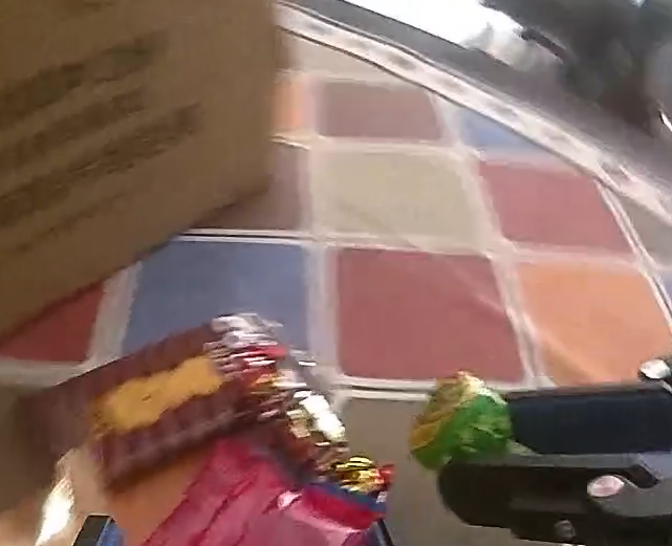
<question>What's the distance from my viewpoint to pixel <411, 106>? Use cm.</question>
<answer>about 35.8 centimeters</answer>
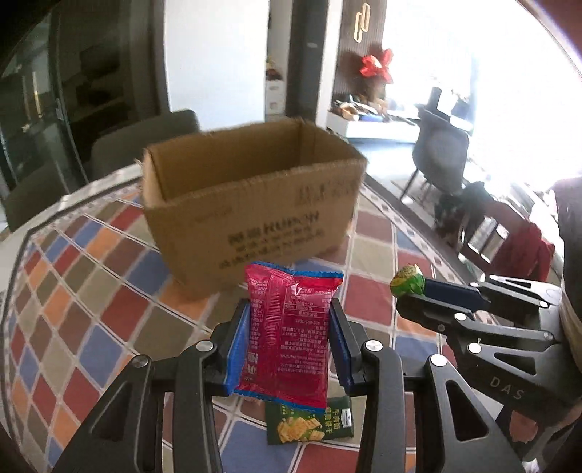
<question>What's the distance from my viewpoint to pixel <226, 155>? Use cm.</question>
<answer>about 28.8 centimeters</answer>
